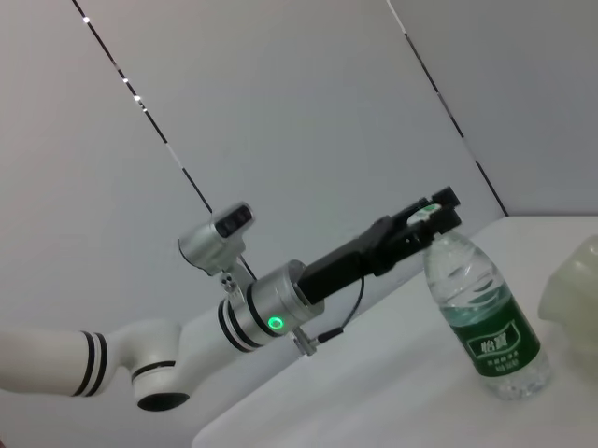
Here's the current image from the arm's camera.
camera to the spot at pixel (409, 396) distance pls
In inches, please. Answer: ~23.2 in
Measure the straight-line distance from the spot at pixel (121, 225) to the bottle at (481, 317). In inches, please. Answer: ~21.0 in
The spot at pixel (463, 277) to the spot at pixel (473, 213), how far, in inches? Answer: ~18.9 in
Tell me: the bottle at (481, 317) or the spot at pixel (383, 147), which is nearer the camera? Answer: the bottle at (481, 317)
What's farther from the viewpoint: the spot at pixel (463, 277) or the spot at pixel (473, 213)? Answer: the spot at pixel (473, 213)
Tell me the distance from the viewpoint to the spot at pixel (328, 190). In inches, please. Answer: ~34.2 in
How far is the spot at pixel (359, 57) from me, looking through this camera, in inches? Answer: ~34.2 in
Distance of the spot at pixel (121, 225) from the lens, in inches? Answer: ~31.7 in
